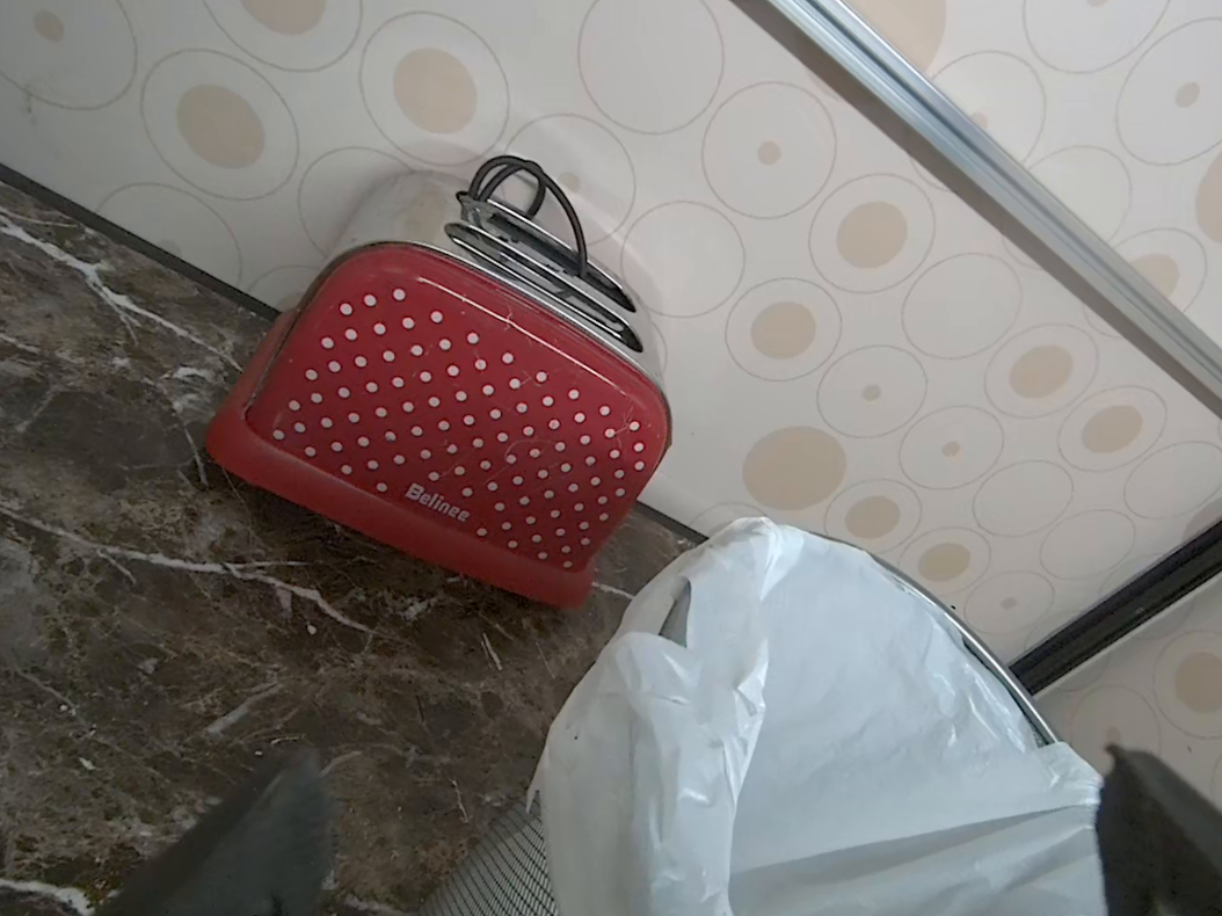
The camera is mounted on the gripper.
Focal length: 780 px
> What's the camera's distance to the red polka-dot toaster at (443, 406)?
Roughly 48.7 cm.
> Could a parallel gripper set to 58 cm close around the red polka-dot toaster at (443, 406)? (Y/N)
Y.
